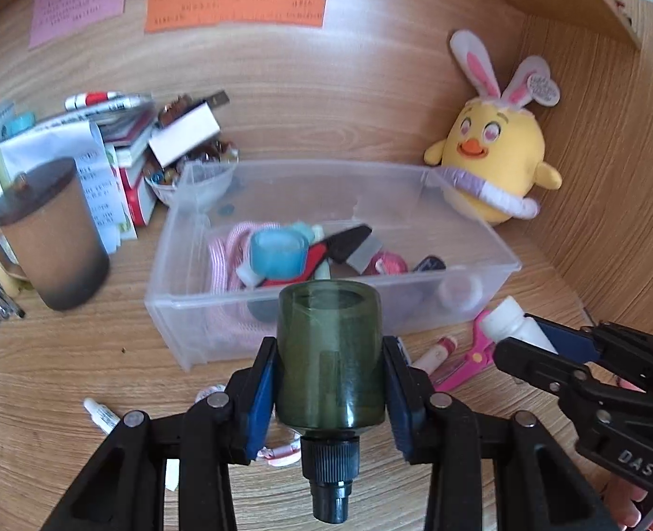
1. Which of the surface at (276, 84) and the surface at (236, 265) is at the greater distance from the camera?
The surface at (276, 84)
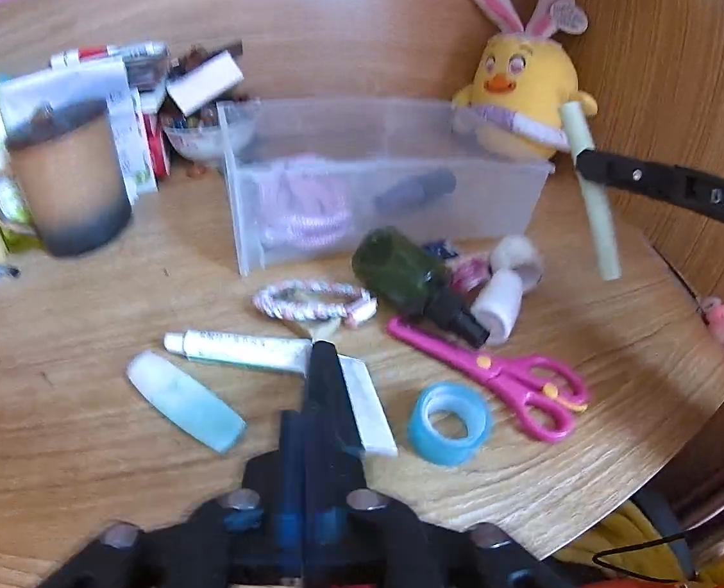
2. Which of the surface at (99, 522) and the surface at (62, 138) is at the greater distance from the camera?
The surface at (62, 138)
